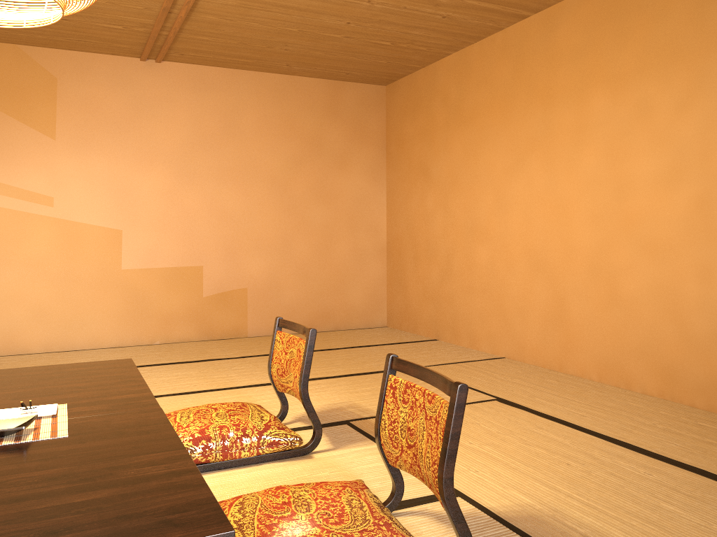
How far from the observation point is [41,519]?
1.27m

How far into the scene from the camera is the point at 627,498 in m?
2.20

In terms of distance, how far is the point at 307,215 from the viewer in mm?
6102

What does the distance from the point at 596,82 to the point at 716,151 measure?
0.97 m

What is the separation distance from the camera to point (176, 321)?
5.62 metres

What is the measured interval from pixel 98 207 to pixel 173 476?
170 inches

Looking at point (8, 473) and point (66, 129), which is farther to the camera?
point (66, 129)

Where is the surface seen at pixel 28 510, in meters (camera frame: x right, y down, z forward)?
(-0.70, 0.48, 1.31)

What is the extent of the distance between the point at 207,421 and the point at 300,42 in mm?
3443

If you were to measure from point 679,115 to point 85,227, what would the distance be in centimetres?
450

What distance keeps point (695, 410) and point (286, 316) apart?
3.75 m

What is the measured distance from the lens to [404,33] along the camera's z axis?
476cm

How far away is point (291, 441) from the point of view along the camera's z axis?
258 cm

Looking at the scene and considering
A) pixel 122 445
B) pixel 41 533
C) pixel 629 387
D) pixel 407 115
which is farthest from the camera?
pixel 407 115

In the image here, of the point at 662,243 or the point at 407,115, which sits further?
the point at 407,115

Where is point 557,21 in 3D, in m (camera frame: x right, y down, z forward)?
(1.34, -1.75, 4.18)

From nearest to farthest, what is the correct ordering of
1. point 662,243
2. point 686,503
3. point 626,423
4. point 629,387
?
point 686,503 → point 626,423 → point 662,243 → point 629,387

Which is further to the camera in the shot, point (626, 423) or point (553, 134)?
point (553, 134)

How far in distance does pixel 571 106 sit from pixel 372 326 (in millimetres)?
3147

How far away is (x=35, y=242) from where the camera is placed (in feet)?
16.7

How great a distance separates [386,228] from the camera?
21.3ft

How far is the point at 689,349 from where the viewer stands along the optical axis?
338cm

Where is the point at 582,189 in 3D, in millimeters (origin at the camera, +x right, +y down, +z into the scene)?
(1457, -592, 4032)
